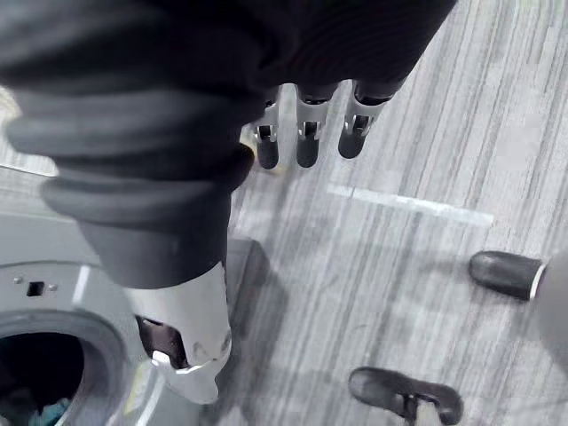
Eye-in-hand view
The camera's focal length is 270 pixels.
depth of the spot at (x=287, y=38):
51 millimetres
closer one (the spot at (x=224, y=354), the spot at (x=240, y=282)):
the spot at (x=224, y=354)
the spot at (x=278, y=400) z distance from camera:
593 millimetres
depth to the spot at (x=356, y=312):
551 millimetres
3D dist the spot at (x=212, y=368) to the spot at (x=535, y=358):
605 millimetres
